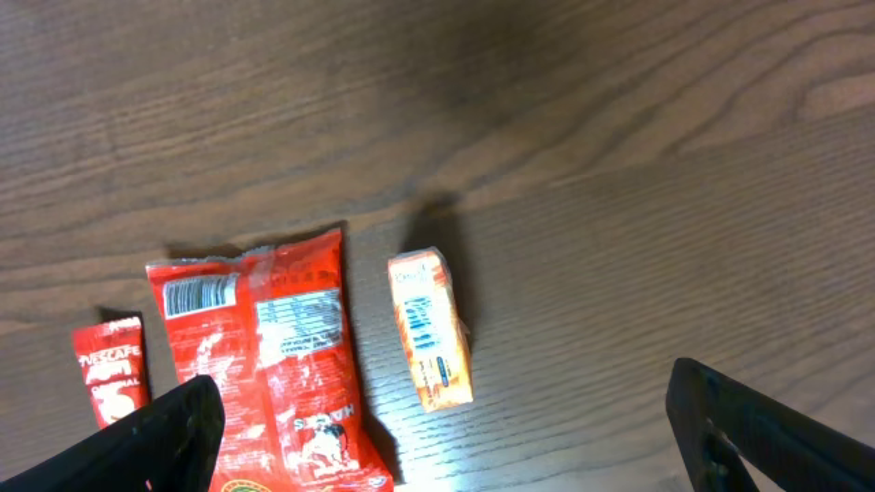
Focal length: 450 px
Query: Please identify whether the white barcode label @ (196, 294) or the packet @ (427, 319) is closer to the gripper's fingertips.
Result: The packet
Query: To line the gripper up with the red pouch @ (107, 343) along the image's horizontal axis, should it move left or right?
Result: Left
